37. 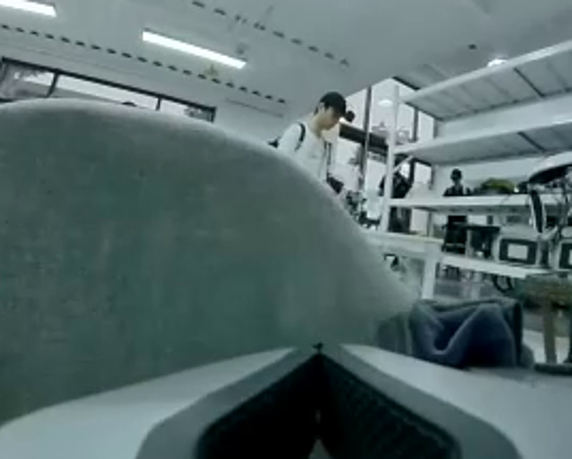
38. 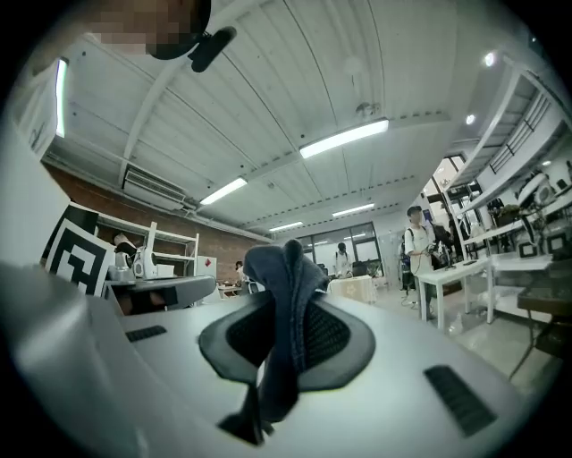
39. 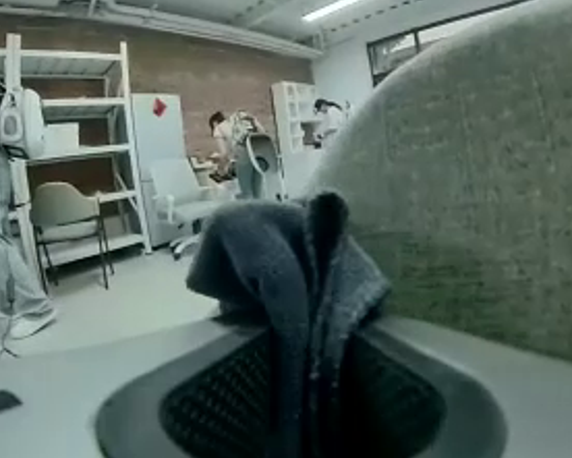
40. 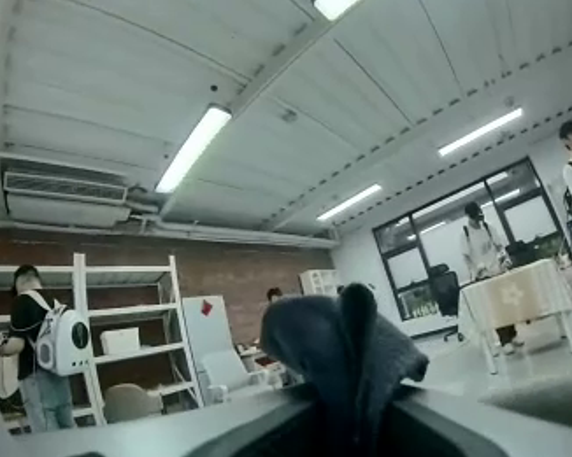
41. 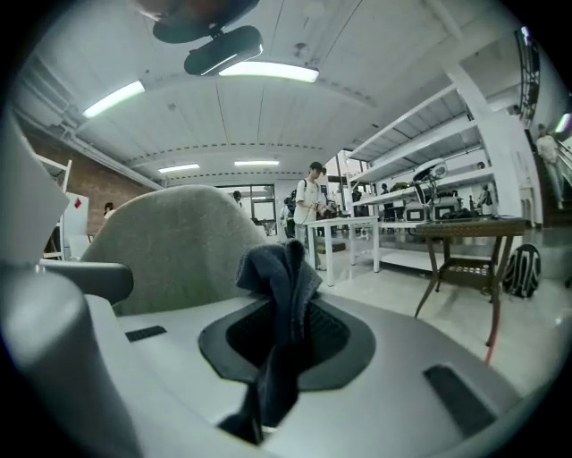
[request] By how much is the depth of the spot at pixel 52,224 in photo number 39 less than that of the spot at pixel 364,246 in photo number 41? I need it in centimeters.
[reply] 77 centimetres
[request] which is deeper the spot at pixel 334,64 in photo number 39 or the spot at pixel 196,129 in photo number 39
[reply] the spot at pixel 334,64 in photo number 39
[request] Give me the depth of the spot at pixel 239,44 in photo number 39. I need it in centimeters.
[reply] about 421 centimetres
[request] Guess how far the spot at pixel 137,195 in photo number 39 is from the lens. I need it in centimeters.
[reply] about 277 centimetres
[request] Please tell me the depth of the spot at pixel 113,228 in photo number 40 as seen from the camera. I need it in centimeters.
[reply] about 329 centimetres
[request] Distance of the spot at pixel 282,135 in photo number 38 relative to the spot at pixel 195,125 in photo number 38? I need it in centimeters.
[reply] about 124 centimetres
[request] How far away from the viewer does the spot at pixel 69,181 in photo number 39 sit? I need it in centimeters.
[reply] about 283 centimetres
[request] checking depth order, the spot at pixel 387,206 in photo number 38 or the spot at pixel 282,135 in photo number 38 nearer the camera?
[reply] the spot at pixel 282,135 in photo number 38
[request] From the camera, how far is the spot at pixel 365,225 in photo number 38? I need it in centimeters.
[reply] about 503 centimetres
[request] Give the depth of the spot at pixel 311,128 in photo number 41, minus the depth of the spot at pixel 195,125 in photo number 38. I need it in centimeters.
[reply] 133 centimetres
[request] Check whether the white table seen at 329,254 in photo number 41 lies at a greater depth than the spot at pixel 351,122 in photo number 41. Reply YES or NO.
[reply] NO
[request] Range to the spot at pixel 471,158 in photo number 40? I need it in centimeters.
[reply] about 406 centimetres
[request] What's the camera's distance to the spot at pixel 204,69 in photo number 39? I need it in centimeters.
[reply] about 388 centimetres
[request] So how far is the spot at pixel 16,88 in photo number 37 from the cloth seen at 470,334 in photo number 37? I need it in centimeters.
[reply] about 592 centimetres
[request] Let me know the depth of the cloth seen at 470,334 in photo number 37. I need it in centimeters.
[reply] about 16 centimetres
